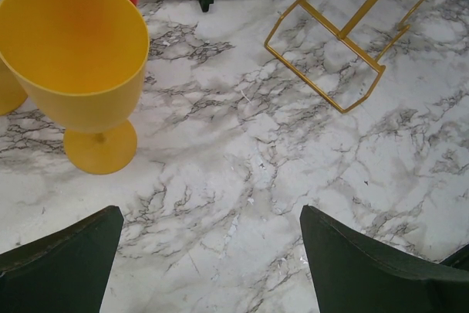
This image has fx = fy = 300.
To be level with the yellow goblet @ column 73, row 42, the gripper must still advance 133 mm.
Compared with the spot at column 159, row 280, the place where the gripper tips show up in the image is higher.
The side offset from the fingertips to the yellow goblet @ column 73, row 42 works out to 104 mm left.
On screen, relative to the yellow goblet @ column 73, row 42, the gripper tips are lower.
